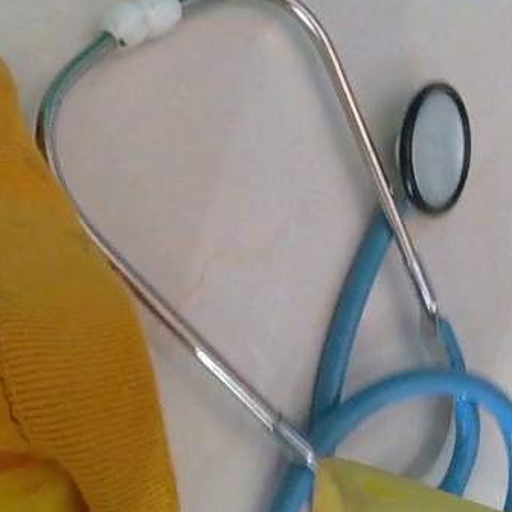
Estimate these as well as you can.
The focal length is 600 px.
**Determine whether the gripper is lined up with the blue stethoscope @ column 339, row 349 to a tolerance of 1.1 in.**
no

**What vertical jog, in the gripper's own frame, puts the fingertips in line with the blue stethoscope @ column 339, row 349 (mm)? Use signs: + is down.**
38

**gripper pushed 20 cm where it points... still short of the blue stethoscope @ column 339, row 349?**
no

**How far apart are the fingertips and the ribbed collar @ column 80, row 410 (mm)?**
24

